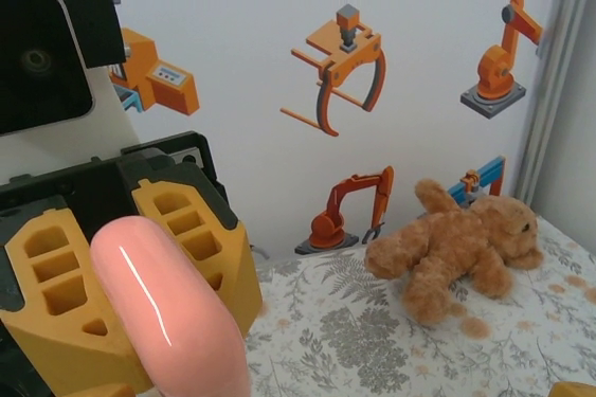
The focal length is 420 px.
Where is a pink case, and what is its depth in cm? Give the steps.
Position in the image: (170, 319)
Opposite edges: (132, 343), (220, 298)
Span in pixels = √((220 - 132)² + (343 - 298)²) = 99 px
Actual span ≈ 2.2 cm
Depth = focal length · actual span / span in pixels = 420 · 2.2 / 99 = 9.3 cm
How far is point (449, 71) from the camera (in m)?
0.672
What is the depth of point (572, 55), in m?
0.709
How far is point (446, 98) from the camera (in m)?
0.699
